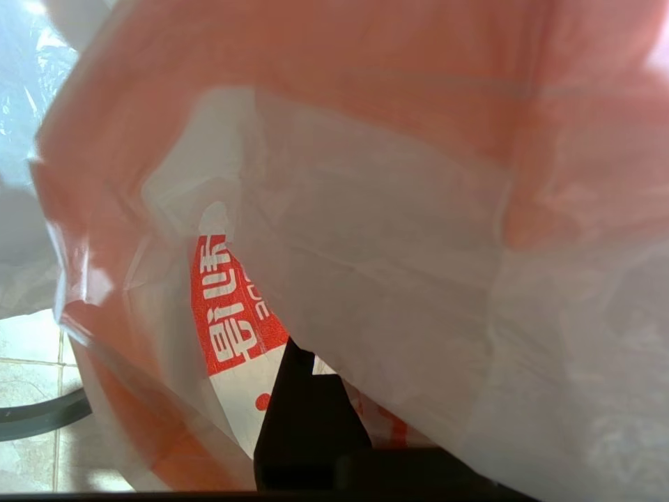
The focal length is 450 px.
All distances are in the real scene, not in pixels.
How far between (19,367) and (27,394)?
2.5 centimetres

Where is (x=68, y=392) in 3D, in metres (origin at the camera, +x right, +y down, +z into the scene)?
(-0.210, 0.111, 0.355)

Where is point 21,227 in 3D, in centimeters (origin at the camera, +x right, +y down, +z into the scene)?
(-15.8, -1.2, 22.8)

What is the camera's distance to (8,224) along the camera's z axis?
0.223m

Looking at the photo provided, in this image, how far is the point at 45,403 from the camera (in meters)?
0.352

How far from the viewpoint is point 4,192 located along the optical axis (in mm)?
216

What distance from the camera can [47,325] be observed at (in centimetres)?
33.8

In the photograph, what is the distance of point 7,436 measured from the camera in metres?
0.344

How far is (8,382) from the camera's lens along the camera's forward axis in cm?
34.2

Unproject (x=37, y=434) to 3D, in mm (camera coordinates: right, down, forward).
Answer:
(-231, 142, 348)

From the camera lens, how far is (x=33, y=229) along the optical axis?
0.766 ft

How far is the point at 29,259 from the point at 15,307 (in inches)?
1.19

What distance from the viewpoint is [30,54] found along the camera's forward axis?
205 millimetres

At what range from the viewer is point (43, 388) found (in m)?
0.349
